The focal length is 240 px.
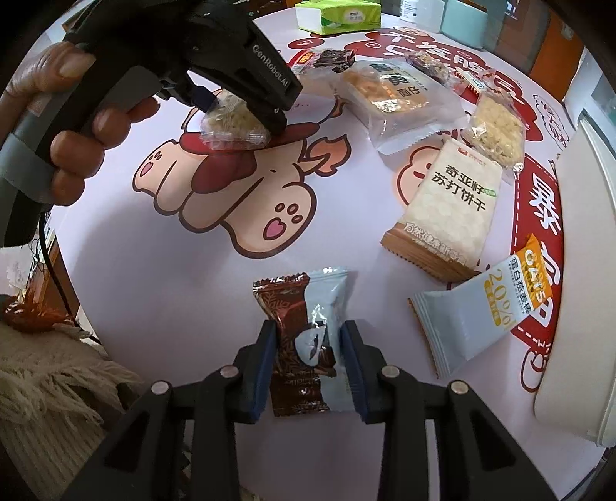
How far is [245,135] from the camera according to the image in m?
0.158

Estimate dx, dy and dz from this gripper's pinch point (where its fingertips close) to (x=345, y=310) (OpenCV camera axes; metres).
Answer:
(0.020, -0.011, 0.004)

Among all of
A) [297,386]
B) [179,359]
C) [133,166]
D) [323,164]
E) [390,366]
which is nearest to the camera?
[390,366]

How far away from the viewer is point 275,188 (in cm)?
16.2

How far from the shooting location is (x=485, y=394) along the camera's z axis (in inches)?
4.19

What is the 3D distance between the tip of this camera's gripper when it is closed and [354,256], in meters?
0.052

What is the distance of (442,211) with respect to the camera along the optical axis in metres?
0.131

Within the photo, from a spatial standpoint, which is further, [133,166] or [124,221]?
[133,166]

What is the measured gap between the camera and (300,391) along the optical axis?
0.112 meters

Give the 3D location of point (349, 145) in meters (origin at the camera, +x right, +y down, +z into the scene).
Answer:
(0.032, -0.095, 0.168)

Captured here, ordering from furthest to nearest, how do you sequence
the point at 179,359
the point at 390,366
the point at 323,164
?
1. the point at 323,164
2. the point at 179,359
3. the point at 390,366

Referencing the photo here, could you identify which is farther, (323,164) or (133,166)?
(133,166)

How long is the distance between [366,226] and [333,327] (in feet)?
0.231

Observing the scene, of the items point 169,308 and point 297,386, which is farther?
point 169,308

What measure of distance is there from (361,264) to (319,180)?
0.067m

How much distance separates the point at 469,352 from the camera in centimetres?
10.4

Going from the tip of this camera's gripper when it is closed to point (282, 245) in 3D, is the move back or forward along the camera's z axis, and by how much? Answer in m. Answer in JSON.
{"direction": "forward", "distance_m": 0.020}

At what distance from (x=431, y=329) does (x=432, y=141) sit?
0.157 metres

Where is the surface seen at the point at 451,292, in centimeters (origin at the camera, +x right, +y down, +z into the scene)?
(7.7, 1.5, 11.1)

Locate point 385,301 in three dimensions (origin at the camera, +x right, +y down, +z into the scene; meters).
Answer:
(0.046, 0.022, 0.133)

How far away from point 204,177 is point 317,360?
0.164 metres

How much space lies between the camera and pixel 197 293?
14.6cm

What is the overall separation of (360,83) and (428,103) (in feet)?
0.185

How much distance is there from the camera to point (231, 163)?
174 mm

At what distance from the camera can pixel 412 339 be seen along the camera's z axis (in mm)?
125

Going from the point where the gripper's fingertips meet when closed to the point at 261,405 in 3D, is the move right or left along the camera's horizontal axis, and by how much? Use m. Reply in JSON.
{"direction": "left", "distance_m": 0.017}

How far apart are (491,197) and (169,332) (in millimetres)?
251
